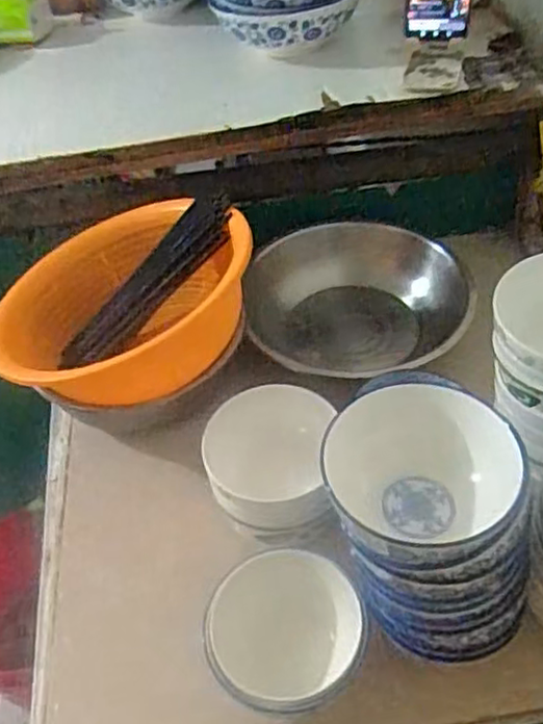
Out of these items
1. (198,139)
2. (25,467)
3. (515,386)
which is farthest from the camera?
(25,467)

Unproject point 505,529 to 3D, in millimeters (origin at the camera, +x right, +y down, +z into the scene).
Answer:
(138, 98, 428)

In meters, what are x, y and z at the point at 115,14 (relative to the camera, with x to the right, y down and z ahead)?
(-0.252, -0.566, 1.121)

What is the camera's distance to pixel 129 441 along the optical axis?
0.776 m

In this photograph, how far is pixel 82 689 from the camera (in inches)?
24.15

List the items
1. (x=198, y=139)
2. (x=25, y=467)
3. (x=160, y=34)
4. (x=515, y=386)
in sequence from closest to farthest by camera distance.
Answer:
(x=515, y=386)
(x=198, y=139)
(x=160, y=34)
(x=25, y=467)

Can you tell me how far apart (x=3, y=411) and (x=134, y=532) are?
513 mm

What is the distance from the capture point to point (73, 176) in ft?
2.796

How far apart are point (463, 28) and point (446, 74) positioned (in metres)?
0.064

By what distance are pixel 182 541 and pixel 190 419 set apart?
126 millimetres

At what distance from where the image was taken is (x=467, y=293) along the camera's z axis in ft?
2.769

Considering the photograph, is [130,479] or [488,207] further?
[488,207]

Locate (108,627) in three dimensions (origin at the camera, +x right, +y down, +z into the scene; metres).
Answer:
(-0.146, 0.236, 0.654)

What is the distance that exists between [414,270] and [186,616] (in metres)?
0.487

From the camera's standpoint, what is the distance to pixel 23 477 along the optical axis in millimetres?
1255

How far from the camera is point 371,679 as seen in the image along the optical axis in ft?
1.942

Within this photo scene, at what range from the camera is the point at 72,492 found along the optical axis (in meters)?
0.745

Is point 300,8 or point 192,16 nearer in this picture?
point 300,8

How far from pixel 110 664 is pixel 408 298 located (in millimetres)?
523

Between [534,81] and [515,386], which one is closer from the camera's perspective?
[515,386]

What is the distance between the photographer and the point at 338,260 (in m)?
0.910

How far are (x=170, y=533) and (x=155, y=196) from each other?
16.65 inches

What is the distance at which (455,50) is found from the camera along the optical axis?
860 mm
